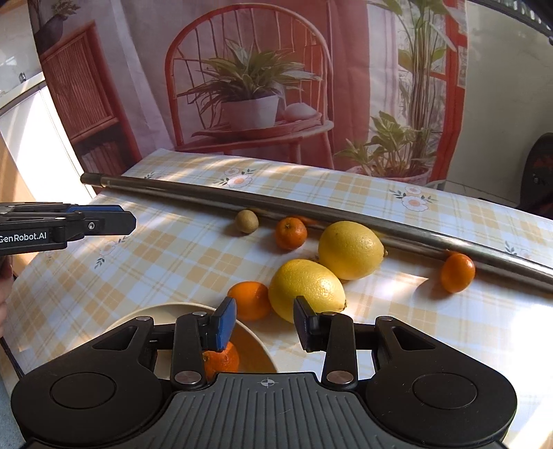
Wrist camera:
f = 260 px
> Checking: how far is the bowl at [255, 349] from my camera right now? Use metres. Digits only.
0.181
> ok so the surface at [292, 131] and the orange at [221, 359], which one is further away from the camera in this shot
surface at [292, 131]
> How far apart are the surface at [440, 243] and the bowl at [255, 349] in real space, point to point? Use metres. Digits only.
0.206
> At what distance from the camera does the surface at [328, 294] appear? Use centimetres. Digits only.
18.5
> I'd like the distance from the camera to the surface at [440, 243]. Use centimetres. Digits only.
22.0
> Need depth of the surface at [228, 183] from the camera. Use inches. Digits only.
15.7
